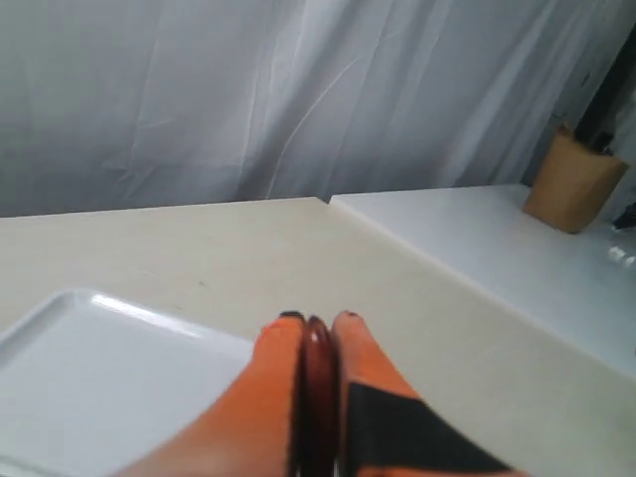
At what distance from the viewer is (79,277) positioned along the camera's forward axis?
476 millimetres

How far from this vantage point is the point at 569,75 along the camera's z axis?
6.588 feet

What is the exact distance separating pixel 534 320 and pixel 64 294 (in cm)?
65.4

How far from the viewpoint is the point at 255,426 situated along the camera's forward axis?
7.0cm

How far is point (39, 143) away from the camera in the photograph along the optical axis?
2.059ft

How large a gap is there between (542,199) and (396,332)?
1.065 m

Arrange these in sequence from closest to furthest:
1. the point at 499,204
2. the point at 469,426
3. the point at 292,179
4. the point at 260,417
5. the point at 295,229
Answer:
1. the point at 260,417
2. the point at 469,426
3. the point at 295,229
4. the point at 292,179
5. the point at 499,204

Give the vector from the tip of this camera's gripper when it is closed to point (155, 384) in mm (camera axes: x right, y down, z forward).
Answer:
(-126, 98, 262)

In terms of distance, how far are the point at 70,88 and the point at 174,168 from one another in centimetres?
20.9

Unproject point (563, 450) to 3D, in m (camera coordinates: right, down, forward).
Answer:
(0.246, 0.233, 0.491)

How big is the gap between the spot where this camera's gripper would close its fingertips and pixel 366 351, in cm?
2.6

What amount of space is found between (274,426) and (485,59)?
151.1cm

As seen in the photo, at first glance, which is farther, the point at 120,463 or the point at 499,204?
the point at 499,204

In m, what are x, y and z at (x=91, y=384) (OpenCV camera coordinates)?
(-0.164, 0.123, 0.361)

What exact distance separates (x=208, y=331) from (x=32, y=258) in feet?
0.617

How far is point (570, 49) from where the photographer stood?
1894mm

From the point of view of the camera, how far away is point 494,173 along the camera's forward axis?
1.894m

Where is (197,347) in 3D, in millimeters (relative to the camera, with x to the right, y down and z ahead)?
(-106, 116, 437)

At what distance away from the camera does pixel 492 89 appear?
1.536 m

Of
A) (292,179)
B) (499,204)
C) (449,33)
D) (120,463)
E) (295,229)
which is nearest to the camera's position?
(120,463)

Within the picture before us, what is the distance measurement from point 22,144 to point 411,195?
0.837 meters

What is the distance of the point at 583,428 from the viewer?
0.541 metres

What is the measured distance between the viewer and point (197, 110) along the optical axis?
0.779 meters

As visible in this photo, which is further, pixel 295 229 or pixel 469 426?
pixel 295 229

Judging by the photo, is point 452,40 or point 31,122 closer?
point 31,122

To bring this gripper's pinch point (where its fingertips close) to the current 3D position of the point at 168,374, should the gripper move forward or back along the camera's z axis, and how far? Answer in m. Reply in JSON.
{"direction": "forward", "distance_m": 0.276}

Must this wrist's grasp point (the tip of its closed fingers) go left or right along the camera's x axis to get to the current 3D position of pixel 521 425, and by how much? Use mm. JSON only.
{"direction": "right", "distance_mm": 207}
